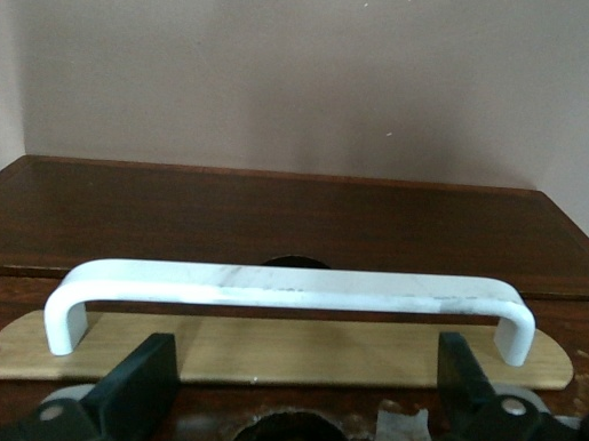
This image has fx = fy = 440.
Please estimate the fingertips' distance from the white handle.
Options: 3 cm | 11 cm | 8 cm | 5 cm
8 cm
